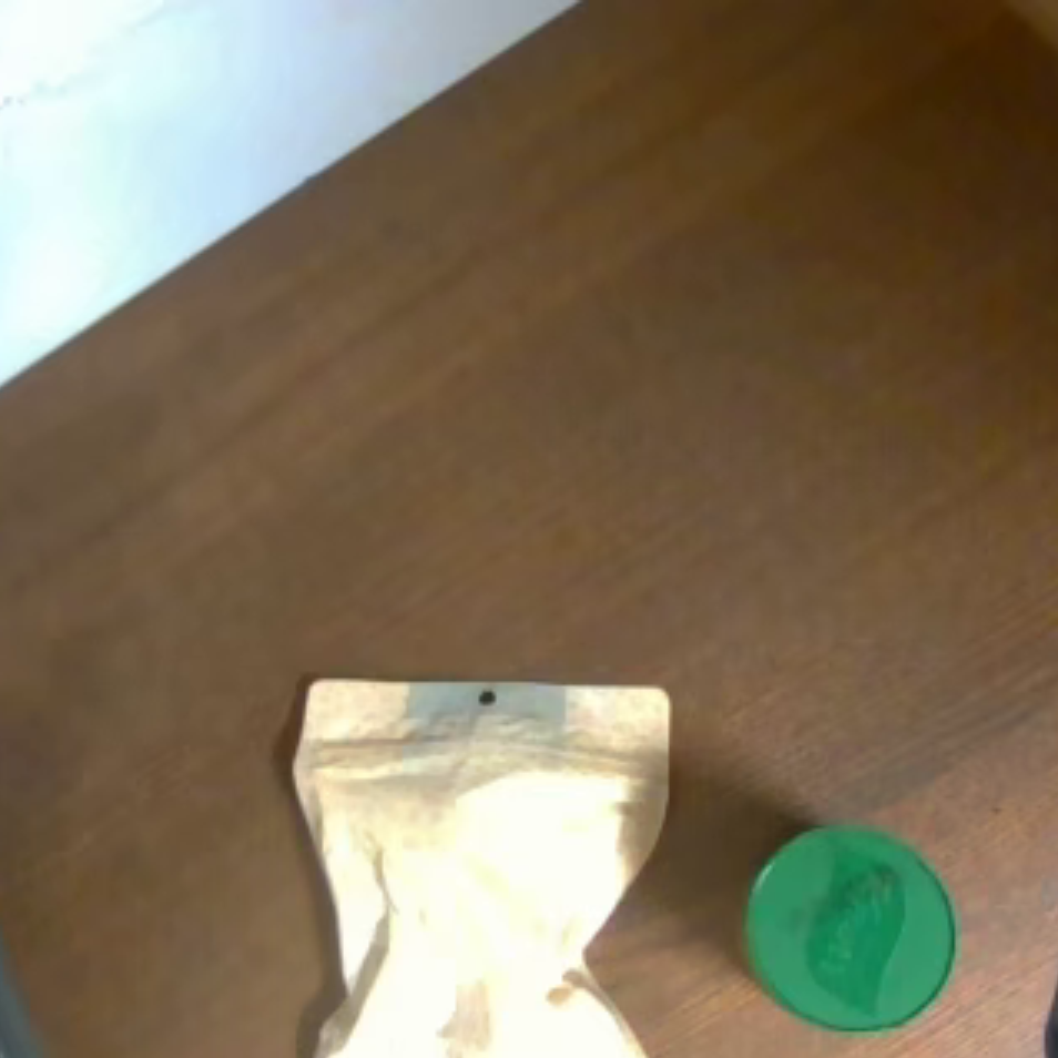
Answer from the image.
Query: Splitting the image down the middle and listing items per half, on which half's list, right or left, does the green-lidded jar not appear?
Result: Left
Query: Which is horizontally closer to the image's left edge, the beige paper pouch or the green-lidded jar?
Result: The beige paper pouch
